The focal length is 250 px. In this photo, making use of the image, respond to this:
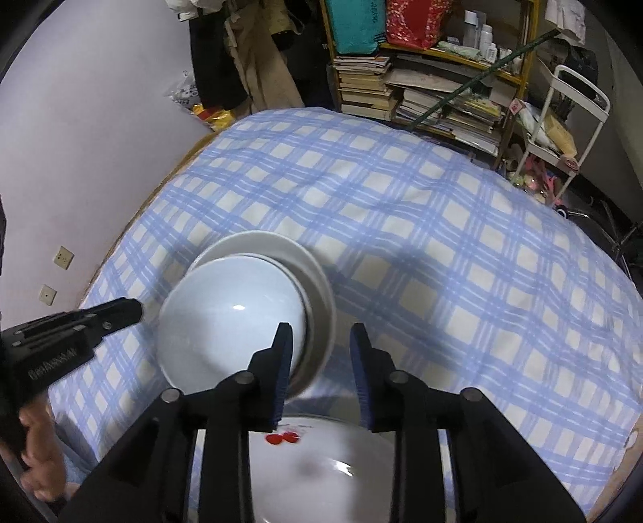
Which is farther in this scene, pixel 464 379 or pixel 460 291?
pixel 460 291

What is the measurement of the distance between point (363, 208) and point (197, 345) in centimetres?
21.0

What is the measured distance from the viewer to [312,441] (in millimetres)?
164

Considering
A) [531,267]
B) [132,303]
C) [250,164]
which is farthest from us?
[250,164]

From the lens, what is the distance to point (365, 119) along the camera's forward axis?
0.369 metres

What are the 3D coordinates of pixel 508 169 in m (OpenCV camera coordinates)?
(0.706, -0.367, 0.679)

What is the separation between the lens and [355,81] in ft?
2.382

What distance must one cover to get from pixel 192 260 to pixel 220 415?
245 millimetres

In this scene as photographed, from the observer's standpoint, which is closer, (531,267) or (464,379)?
(464,379)

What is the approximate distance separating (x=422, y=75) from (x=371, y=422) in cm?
99.5

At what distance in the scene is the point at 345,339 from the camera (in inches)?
7.97

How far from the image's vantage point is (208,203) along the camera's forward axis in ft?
0.989

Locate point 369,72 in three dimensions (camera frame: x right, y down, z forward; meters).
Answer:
(0.172, -0.691, 0.672)

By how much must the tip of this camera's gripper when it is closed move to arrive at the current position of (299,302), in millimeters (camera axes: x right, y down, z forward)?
(-15, -13, 35)

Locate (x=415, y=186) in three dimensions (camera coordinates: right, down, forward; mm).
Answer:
(110, -93, 263)

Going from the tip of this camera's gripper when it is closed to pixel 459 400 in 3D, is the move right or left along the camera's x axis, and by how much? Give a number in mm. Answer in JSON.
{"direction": "right", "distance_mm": 45}

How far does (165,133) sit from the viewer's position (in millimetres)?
837

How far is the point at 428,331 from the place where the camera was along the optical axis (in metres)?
0.195

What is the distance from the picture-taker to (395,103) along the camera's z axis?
2.558 feet

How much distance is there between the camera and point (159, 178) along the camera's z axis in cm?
94.5

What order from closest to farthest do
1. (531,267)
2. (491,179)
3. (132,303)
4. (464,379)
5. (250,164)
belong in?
(132,303), (464,379), (531,267), (491,179), (250,164)

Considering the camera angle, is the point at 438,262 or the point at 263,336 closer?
the point at 263,336

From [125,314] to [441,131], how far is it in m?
1.020

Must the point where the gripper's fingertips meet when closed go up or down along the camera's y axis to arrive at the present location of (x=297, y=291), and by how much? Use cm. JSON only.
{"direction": "up", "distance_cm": 2.0}

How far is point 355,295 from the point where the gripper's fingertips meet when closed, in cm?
9.3

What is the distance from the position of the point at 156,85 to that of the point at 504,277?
125.0cm

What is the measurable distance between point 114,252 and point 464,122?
1.097m
